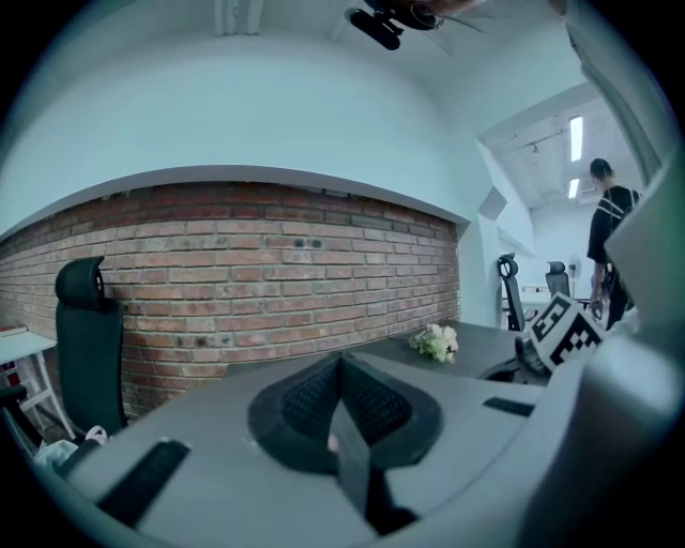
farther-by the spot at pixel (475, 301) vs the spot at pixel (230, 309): 43 cm
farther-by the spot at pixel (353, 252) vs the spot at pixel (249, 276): 17 cm
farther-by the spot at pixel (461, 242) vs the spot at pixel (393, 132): 34 cm
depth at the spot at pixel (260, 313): 53 cm
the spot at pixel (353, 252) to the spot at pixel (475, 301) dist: 94 cm
